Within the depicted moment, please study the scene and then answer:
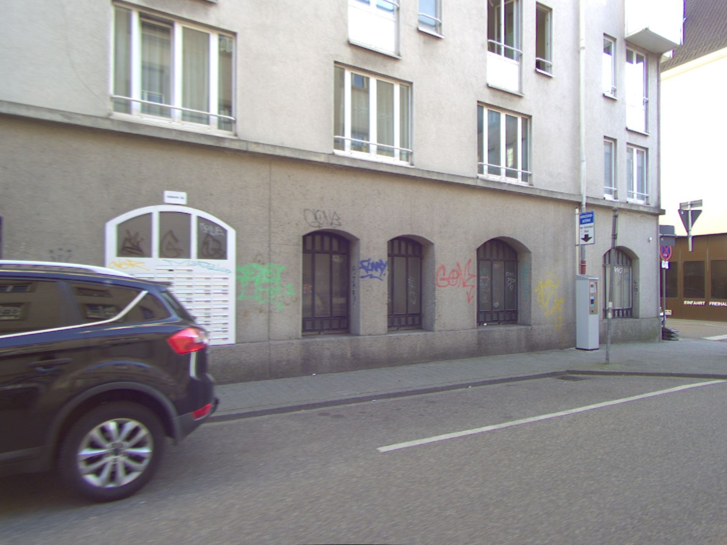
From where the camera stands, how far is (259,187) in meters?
7.07

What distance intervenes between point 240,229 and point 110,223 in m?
1.76

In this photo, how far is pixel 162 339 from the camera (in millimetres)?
3446

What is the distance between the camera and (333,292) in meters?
9.25

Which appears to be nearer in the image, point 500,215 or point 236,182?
point 236,182

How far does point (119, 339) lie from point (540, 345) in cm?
926

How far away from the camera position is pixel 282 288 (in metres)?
7.22

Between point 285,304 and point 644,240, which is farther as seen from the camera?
point 644,240

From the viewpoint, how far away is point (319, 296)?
905cm

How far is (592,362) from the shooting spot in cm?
883

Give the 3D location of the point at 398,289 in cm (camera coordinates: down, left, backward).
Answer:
(36, -78, -1012)

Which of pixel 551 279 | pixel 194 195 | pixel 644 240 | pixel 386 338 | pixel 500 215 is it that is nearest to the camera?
pixel 194 195

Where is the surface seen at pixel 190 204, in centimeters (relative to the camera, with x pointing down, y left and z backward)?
(-96, 255, -654)

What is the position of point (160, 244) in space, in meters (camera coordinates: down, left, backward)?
(-0.38, 2.89, -6.29)

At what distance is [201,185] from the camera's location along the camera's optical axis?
6554 millimetres

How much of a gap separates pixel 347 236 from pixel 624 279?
8981 millimetres

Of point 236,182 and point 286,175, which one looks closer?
point 236,182

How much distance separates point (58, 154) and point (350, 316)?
16.2 ft

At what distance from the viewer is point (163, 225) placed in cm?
635

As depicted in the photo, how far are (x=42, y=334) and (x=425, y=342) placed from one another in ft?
21.7

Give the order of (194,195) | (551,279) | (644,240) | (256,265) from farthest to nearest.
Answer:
(644,240) > (551,279) > (256,265) > (194,195)

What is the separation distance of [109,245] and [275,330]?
8.68ft

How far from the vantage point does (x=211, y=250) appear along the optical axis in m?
6.66
